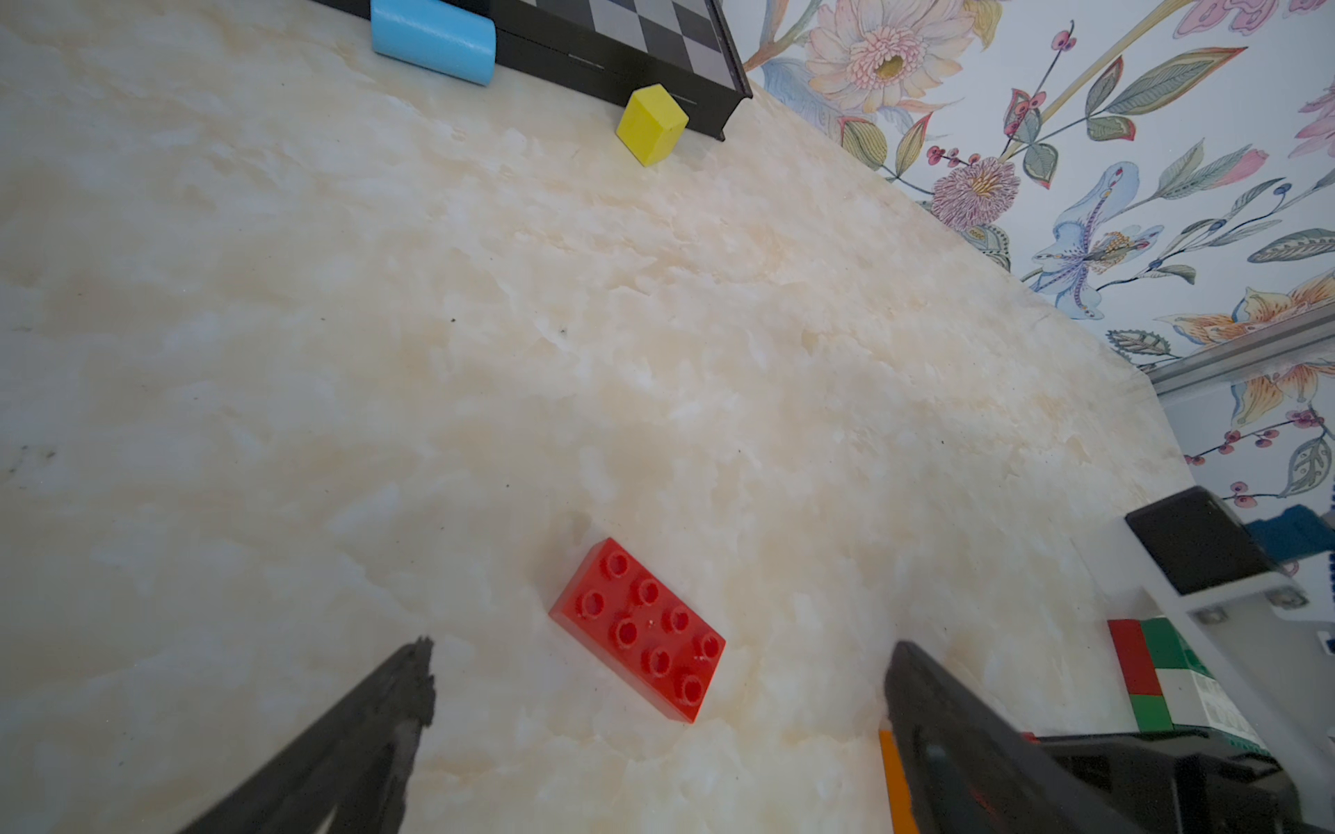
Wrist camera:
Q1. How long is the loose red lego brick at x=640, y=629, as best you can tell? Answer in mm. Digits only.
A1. 64

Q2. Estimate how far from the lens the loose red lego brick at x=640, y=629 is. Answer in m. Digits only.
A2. 0.176

